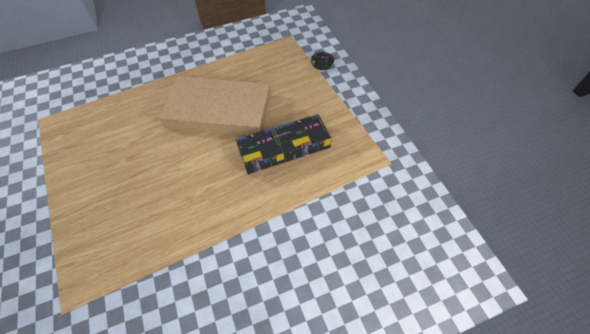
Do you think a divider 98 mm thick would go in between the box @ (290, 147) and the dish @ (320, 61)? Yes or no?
Yes
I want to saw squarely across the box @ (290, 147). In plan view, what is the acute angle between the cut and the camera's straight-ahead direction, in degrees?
21
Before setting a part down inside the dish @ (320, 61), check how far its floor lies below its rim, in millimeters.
8
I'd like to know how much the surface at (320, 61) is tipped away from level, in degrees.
0
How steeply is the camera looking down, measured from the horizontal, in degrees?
57
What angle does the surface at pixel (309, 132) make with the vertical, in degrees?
90
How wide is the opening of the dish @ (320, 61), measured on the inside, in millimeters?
54
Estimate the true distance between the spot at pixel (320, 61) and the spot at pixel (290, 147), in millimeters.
287
